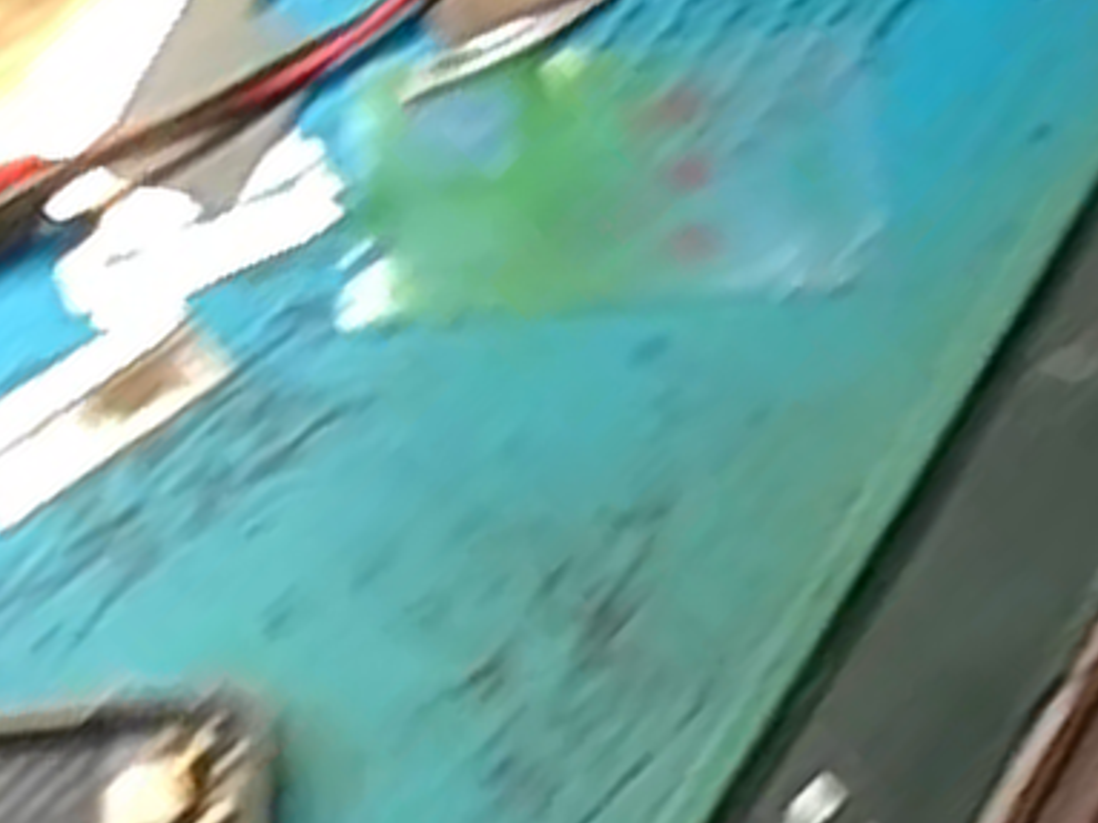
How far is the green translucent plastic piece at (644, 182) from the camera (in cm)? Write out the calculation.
Edge pixels: (346, 196), (876, 157)
Real size: about 8.7 cm
Size in the image = sqrt((876 - 346)^2 + (196 - 157)^2) = 531 px
Focal length: about 2210 px
Depth = focal length * real size / size in the image = 2210 * 8.7 / 531 = 36.2 cm
